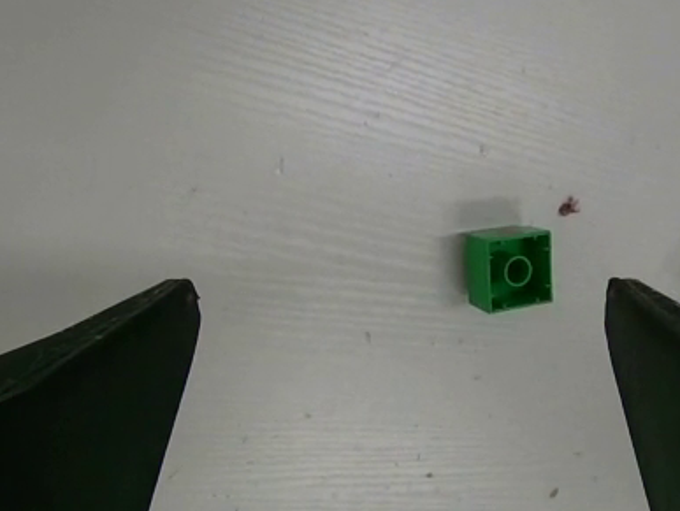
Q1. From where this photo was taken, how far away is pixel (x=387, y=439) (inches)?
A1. 11.9 in

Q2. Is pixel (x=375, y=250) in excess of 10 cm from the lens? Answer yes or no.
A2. yes

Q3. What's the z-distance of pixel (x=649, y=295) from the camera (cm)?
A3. 12.3 cm

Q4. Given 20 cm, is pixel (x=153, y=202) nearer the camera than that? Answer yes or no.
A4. no

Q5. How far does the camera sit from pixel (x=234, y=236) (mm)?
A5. 270 mm

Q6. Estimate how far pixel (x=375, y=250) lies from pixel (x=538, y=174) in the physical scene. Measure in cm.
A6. 8.4 cm

